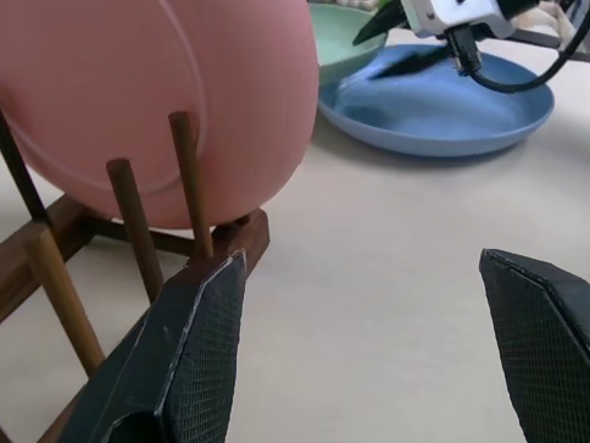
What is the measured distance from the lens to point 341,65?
1.222 ft

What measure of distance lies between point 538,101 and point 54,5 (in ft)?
1.148

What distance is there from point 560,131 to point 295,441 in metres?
0.331

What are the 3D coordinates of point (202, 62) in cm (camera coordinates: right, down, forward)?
(-3.3, -5.8, 17.6)

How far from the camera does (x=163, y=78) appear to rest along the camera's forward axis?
7.26 inches

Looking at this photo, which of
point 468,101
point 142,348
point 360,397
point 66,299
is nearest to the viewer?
point 142,348

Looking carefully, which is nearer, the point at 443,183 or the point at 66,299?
the point at 66,299

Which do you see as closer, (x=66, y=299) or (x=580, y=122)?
(x=66, y=299)

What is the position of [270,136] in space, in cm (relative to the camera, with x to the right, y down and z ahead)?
(-1.0, -3.4, 19.5)

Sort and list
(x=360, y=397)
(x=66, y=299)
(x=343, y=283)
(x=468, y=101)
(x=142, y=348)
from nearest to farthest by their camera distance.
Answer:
1. (x=142, y=348)
2. (x=66, y=299)
3. (x=360, y=397)
4. (x=343, y=283)
5. (x=468, y=101)

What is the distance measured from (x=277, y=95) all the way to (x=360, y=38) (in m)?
0.255

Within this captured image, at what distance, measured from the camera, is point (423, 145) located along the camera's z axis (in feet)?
1.072

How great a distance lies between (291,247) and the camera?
10.75 inches

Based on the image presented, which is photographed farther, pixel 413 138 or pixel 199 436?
pixel 413 138

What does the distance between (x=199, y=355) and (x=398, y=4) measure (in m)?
0.359

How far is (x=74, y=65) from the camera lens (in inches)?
7.70

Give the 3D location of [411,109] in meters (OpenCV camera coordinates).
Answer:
(0.099, -0.096, 0.405)

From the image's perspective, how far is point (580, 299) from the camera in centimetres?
7.0

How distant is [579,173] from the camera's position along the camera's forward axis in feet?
1.084

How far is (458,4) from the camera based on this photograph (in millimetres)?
315

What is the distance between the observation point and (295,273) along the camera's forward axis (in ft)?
0.839

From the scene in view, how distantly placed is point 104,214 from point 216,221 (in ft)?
0.226

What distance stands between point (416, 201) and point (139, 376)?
26.5 centimetres
